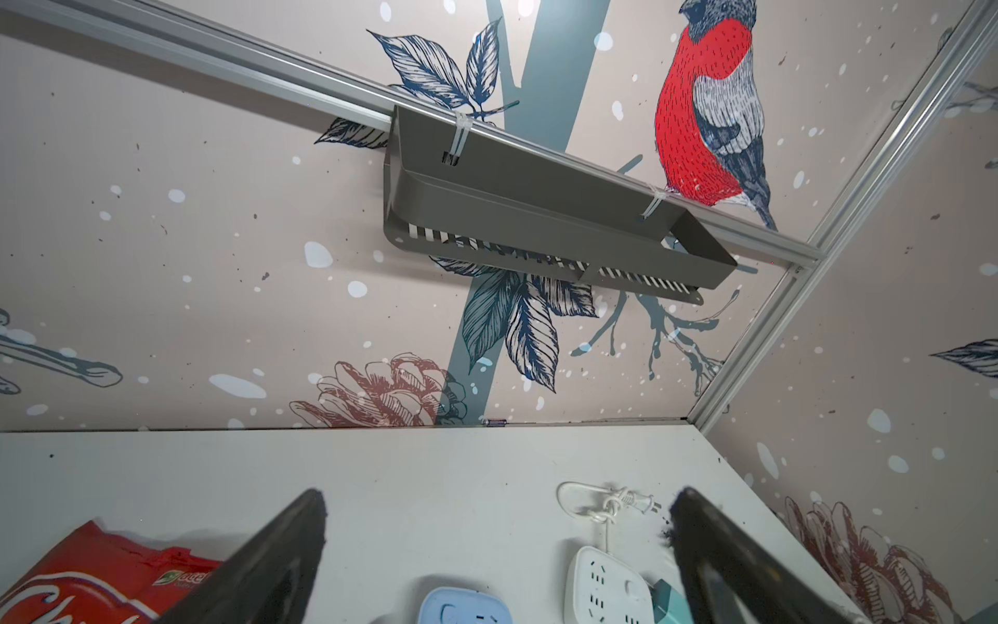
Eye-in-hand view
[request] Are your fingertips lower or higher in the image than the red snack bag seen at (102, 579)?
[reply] Higher.
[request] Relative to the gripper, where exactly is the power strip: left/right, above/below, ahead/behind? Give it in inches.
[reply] 5.2 in right, 14.9 in down, 6.3 in forward.
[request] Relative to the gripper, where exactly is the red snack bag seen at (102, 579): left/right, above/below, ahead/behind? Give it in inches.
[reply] 12.5 in left, 8.9 in down, 4.0 in forward.
